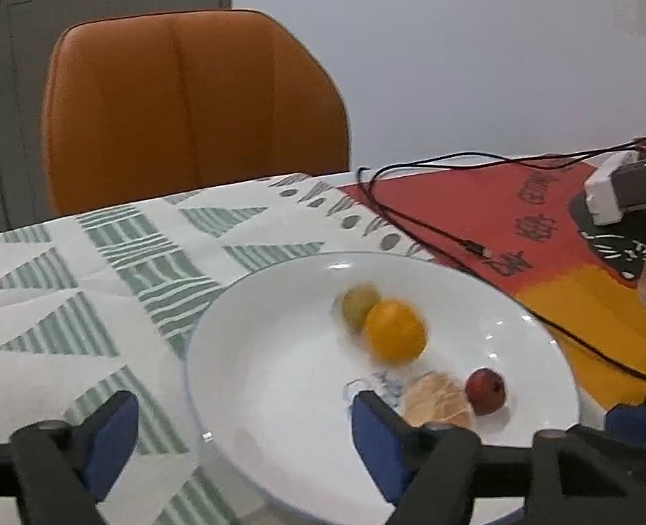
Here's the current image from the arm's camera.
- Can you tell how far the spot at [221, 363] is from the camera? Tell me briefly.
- Maybe 10.5 in.
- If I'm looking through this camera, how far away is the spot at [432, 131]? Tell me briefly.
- 42.3 in, roughly.
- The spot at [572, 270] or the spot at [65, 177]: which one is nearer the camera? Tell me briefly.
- Closer: the spot at [572, 270]
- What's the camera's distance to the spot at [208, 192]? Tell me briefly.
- Maybe 19.9 in.
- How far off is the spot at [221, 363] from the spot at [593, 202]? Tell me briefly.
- The distance is about 18.5 in.
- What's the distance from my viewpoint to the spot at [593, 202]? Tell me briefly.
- Around 21.2 in.
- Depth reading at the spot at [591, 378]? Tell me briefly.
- I'd estimate 12.9 in.
